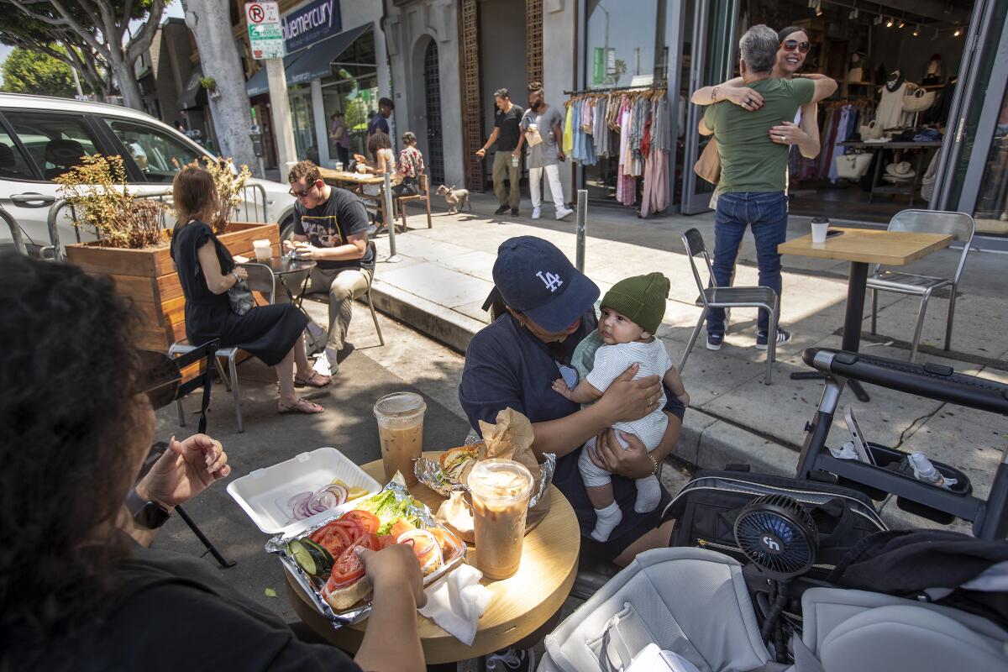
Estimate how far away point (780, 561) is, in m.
1.19
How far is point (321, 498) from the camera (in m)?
1.62
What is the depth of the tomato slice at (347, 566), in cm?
120.0
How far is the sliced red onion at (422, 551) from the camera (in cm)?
132.2
